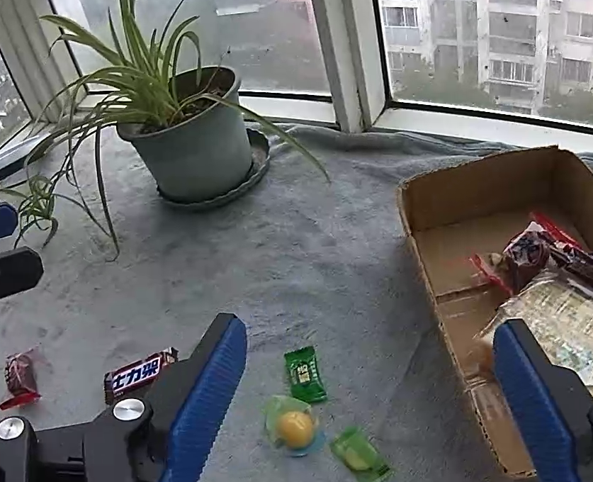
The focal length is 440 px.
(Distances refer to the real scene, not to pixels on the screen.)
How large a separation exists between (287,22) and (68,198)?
41.6cm

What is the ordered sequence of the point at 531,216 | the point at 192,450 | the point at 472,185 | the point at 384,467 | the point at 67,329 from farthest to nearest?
the point at 67,329 → the point at 472,185 → the point at 531,216 → the point at 384,467 → the point at 192,450

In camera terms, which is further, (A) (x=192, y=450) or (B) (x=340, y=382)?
(B) (x=340, y=382)

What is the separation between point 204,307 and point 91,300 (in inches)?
5.90

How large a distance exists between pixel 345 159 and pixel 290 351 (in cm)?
24.9

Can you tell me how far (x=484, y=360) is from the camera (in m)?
0.277

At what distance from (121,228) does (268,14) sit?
329mm

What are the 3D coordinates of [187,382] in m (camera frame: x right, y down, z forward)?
(-0.024, 0.030, 0.088)

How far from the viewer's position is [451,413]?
0.275 metres

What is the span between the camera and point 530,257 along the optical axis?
302mm

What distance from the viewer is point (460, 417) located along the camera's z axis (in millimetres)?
271

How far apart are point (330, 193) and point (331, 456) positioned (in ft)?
0.903

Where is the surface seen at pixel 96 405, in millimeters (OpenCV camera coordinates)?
(-187, 150, 351)

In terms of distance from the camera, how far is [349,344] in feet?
1.105

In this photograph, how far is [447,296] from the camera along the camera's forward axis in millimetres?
335

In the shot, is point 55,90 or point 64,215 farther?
point 55,90

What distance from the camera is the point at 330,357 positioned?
0.333 meters

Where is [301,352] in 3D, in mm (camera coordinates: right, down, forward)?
(2, 88, 340)

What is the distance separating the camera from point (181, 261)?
0.450 meters

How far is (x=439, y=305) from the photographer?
1.090ft

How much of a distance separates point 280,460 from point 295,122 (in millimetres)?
417

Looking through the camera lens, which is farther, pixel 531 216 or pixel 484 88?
pixel 484 88

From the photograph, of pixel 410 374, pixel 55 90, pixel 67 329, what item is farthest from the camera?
pixel 55 90
